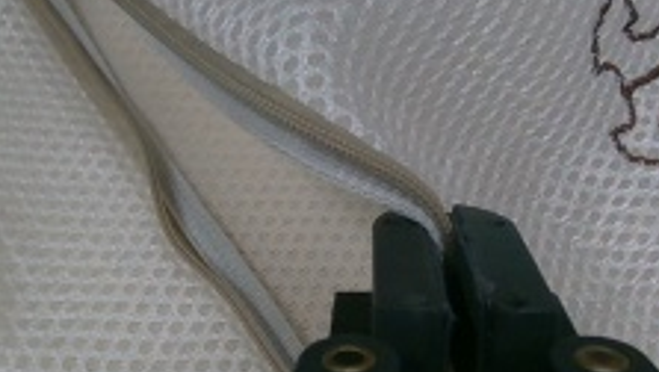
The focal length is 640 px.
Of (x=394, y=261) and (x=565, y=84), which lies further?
(x=565, y=84)

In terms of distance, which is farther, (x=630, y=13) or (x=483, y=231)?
(x=630, y=13)

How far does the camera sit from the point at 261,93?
0.448 ft

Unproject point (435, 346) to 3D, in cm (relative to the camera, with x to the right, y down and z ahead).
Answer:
(1.3, 2.0, 7.8)

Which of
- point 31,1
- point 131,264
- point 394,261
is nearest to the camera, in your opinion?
point 394,261

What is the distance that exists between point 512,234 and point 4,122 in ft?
0.369

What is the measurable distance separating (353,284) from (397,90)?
0.045 m

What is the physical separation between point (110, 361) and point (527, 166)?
96 millimetres

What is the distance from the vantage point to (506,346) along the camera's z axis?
2.96 inches

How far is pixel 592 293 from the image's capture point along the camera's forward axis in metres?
0.133

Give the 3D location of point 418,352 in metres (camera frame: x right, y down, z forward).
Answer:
(0.011, 0.021, 0.079)

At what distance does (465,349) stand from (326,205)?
0.061 meters

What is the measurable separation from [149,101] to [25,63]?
31 millimetres

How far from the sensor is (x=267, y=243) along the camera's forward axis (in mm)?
134

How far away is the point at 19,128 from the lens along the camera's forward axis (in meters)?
0.145

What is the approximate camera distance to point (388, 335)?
79 millimetres

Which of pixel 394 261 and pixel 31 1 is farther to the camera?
pixel 31 1

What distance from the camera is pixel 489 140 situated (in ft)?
0.485

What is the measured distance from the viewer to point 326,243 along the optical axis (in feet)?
0.436

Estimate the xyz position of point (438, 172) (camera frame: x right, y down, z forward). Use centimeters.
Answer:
(2.4, -0.3, 13.9)

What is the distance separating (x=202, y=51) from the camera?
0.146 m

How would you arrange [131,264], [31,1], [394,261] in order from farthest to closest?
[31,1] → [131,264] → [394,261]

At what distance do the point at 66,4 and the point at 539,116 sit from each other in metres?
0.120
